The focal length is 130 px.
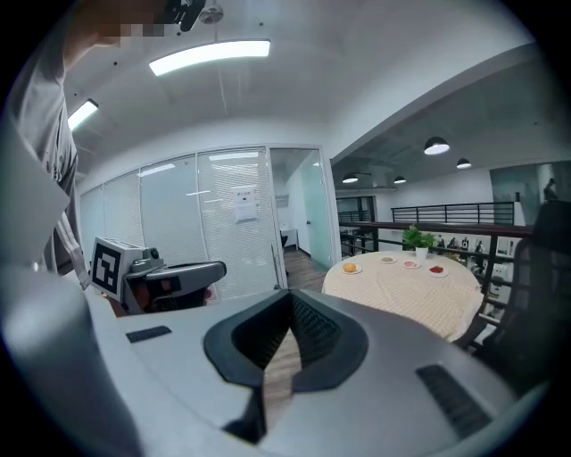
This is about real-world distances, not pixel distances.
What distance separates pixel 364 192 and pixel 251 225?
648.9 centimetres

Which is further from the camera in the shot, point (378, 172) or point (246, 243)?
point (378, 172)

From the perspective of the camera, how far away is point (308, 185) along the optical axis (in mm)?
2804

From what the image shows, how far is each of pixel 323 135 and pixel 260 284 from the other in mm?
2820

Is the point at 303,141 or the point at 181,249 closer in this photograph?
the point at 181,249

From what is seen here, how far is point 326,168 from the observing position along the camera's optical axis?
7.220 feet

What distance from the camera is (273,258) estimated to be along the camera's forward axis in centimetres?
204.1

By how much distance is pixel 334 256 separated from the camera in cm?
228.5

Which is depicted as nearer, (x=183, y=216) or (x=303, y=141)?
(x=183, y=216)

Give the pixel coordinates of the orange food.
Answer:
(350, 265)

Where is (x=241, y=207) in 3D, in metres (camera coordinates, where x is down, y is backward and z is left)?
(-0.259, -1.904, 0.723)

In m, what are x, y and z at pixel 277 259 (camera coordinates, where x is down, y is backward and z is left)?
(0.534, -2.053, 0.209)

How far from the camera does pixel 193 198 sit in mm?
1719

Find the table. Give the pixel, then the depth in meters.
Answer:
[407, 286], 0.578 meters

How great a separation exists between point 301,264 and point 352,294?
8.957ft

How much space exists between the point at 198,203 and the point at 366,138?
255.5 centimetres

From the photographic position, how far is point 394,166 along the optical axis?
5318 millimetres

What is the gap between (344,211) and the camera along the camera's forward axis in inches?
268.93

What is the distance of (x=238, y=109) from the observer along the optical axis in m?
1.797
